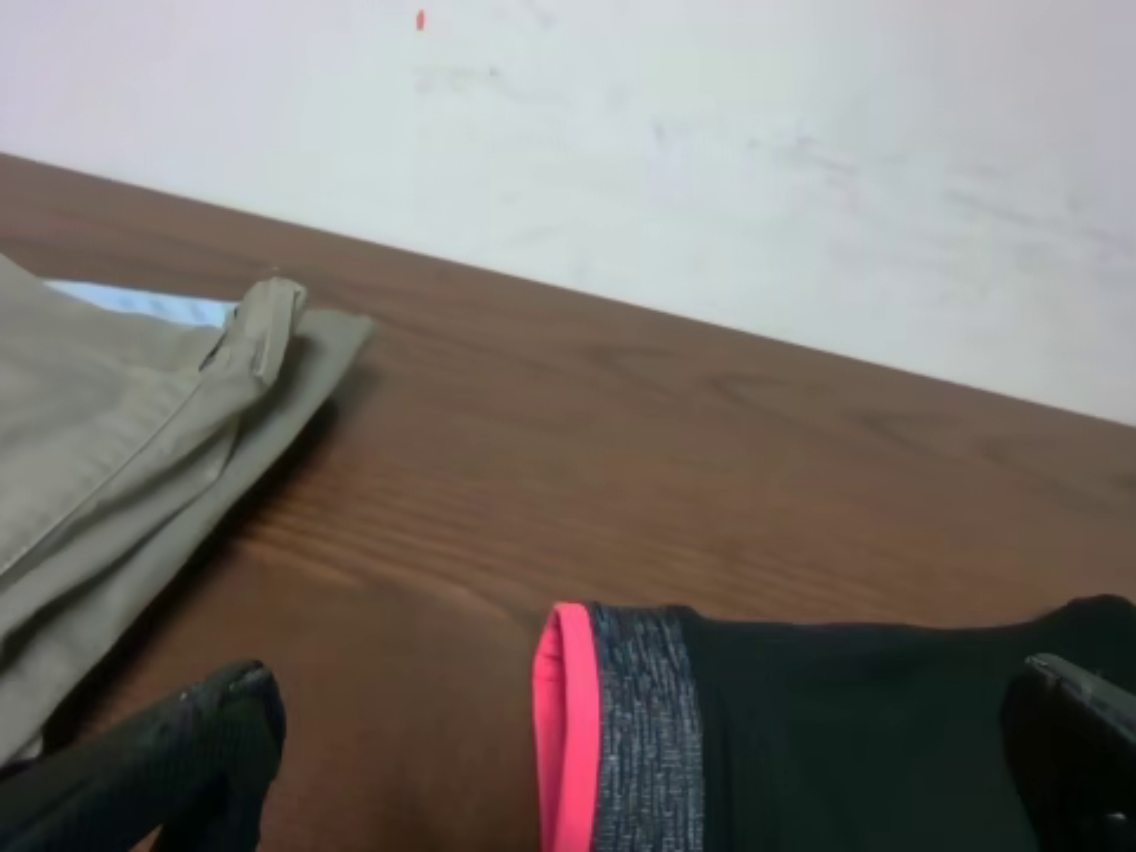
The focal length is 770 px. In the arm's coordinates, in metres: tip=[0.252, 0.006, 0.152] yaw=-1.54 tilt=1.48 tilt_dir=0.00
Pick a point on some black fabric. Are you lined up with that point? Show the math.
Black fabric: at (848, 708)
Going straight down, the gripper lands: below the image
Gap right in the image: about 0.123 m
Gap up in the image: about 0.141 m
Image right, in the arm's axes = (cos(yaw), sin(yaw)) = (cos(-1.54), sin(-1.54)) = (0.031, -1.000)
Image up, in the arm's axes = (-sin(yaw), cos(yaw)) = (1.000, 0.031)
Move = gap right * image right + gap up * image up = 0.123 * (0.031, -1.000) + 0.141 * (1.000, 0.031) = (0.145, -0.119) m
Target = tip + move = (0.252, 0.006) + (0.145, -0.119) = (0.397, -0.113) m
Length of the move = sqrt(0.145^2 + (-0.119)^2) = 0.188 m
Lined up (within 0.02 m)? 0.188 >= 0.02, so no
